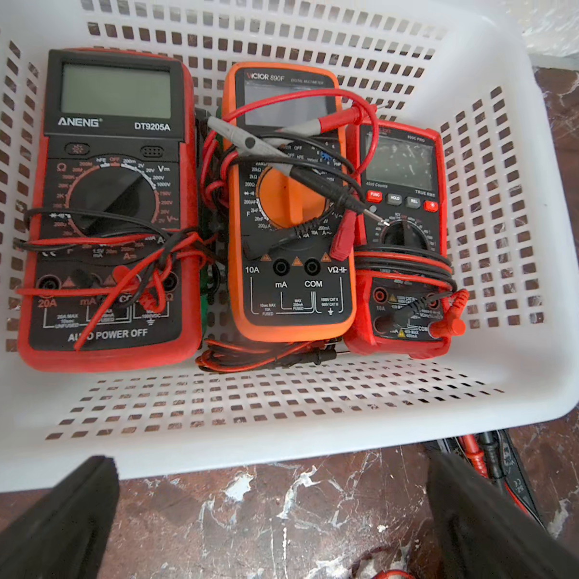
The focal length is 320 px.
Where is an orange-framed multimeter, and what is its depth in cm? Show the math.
Position in the image: (117, 147)
Edges: (109, 50), (109, 370)
Size in pixels = 370 - 50 = 320 px
Actual size ~ 18.0 cm
Distance = focal length * actual size / size in pixels = 320 * 18.0 / 320 = 18.0 cm
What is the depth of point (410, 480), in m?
0.268
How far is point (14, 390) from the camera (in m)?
0.163
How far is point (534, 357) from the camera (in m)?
0.209
